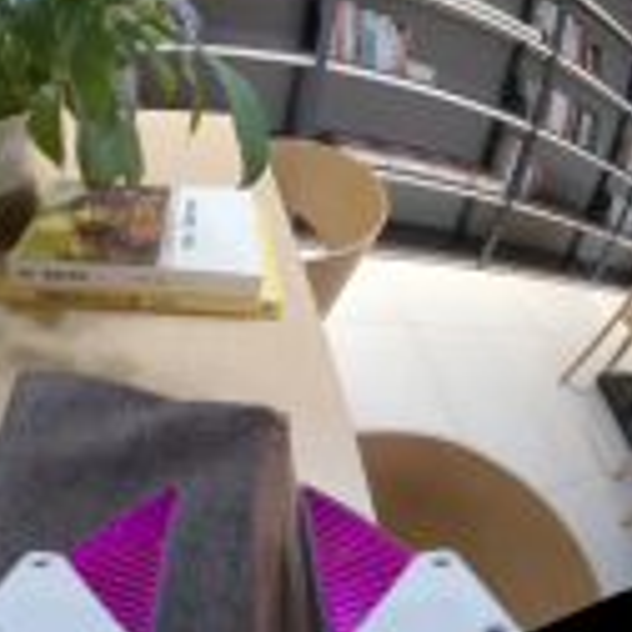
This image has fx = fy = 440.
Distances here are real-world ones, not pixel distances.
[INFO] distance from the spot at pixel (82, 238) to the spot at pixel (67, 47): 18.7 cm
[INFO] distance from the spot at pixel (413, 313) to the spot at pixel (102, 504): 167.4 cm
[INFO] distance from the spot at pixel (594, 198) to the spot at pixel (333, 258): 277.3 cm
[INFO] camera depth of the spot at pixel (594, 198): 242.7 cm
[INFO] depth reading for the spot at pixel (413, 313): 176.6 cm
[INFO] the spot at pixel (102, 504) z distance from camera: 17.1 cm
